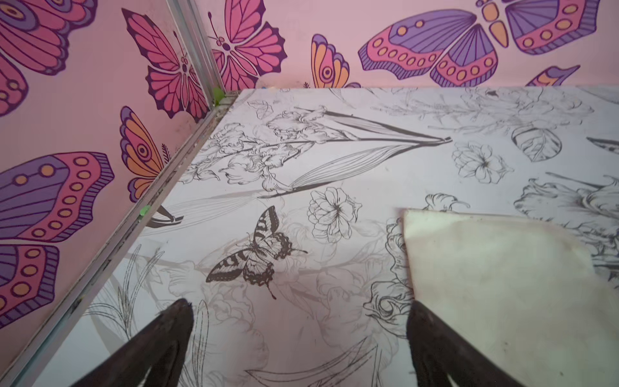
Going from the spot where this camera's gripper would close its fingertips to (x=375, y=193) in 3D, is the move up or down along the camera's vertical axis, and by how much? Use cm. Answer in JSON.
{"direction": "up", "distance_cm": 4.7}

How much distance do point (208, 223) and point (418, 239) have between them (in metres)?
0.205

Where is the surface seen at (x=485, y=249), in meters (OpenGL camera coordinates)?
(0.150, -0.045, -0.174)

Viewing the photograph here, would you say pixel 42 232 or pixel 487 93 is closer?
pixel 42 232

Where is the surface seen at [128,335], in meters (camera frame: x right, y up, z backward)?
(-0.135, -0.108, -0.171)

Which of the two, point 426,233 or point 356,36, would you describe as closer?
point 426,233

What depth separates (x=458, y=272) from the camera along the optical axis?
0.548ft

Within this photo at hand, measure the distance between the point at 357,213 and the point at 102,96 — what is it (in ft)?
1.083

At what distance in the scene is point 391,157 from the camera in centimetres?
26.4

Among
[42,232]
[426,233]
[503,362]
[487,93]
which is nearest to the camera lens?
[503,362]

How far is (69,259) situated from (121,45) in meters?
0.255

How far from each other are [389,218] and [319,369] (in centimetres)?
13.1

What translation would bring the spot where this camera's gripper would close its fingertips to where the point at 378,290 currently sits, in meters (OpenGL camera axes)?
(0.062, -0.024, -0.076)

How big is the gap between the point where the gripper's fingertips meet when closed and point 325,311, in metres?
0.083

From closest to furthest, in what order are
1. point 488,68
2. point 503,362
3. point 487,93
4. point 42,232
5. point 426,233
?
1. point 503,362
2. point 426,233
3. point 42,232
4. point 487,93
5. point 488,68

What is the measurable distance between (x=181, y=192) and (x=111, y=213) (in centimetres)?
11.3

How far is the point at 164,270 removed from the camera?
0.665 ft

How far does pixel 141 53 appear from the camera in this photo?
12.12 inches

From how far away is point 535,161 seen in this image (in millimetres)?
237

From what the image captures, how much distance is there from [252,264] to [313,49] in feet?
1.167

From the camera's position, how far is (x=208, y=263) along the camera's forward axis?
202mm

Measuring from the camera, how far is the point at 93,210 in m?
0.267

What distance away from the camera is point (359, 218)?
0.702 ft

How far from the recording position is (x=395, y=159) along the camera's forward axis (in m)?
0.261

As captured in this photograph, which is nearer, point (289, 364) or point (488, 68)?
point (289, 364)

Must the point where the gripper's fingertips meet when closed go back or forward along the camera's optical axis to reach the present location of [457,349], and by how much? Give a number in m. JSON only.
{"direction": "back", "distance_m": 0.030}

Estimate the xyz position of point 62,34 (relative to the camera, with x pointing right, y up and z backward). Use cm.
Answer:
(-24.6, 15.1, -22.4)
